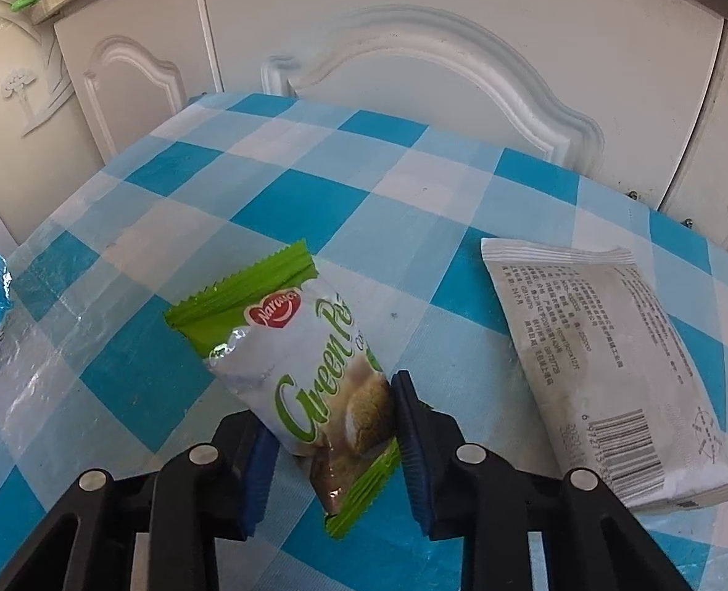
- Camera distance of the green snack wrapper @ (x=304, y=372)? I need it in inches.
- The green snack wrapper @ (x=304, y=372) sits about 3.6 in away.
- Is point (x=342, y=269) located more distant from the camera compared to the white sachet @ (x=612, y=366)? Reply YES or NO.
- YES
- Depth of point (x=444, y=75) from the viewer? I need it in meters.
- Roughly 0.231 m.
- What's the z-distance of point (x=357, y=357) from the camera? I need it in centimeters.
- The depth is 10.6 cm.
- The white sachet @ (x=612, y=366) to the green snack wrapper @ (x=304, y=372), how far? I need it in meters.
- My estimate is 0.109 m.
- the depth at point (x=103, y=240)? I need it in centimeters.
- I'd say 18.6 cm.
